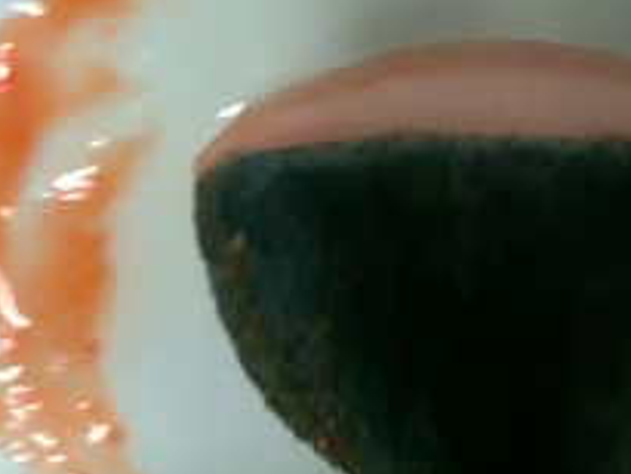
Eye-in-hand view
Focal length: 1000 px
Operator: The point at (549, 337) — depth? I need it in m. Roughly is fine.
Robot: 0.07 metres
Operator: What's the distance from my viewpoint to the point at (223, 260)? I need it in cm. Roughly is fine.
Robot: 8 centimetres
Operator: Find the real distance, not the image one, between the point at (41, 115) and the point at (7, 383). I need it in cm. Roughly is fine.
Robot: 3 centimetres
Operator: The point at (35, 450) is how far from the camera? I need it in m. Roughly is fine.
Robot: 0.11 metres
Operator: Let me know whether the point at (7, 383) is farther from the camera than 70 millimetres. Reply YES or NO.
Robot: YES
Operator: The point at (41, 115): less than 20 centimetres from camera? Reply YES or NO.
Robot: YES
